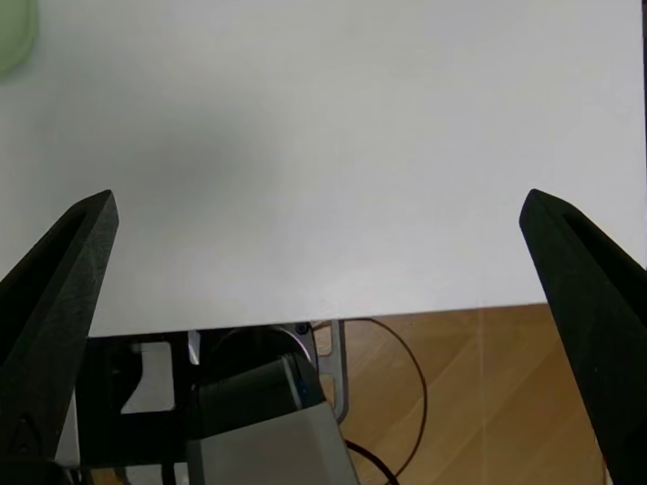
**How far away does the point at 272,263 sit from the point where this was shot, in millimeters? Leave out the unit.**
346

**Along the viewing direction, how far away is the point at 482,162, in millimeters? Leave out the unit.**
365

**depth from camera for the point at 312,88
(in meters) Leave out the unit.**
0.344

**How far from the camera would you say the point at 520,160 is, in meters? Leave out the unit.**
0.370

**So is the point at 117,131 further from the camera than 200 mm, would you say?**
Yes

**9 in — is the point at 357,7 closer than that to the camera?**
No

